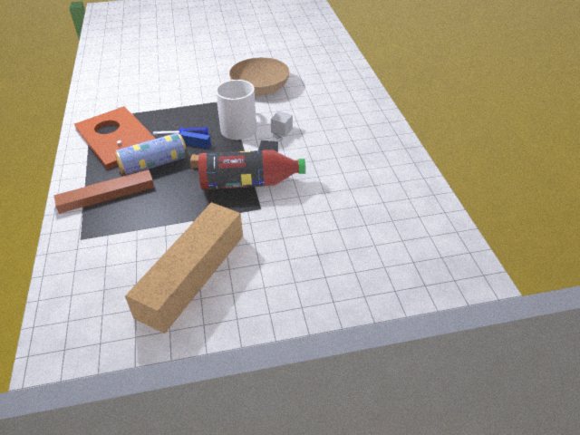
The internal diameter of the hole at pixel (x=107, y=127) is 55 millimeters.
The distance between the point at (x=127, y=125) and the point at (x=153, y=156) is 173 millimeters.
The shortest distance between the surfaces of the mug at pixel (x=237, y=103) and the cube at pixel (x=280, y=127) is 33 millimeters.
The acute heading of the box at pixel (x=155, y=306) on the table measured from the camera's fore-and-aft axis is 28 degrees.
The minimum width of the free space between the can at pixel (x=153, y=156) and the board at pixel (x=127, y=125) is 10 millimeters.
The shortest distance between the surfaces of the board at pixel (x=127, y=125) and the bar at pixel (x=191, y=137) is 43 millimeters.
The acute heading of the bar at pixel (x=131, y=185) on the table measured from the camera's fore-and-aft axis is 67 degrees.
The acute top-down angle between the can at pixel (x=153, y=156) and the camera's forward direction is 63 degrees.
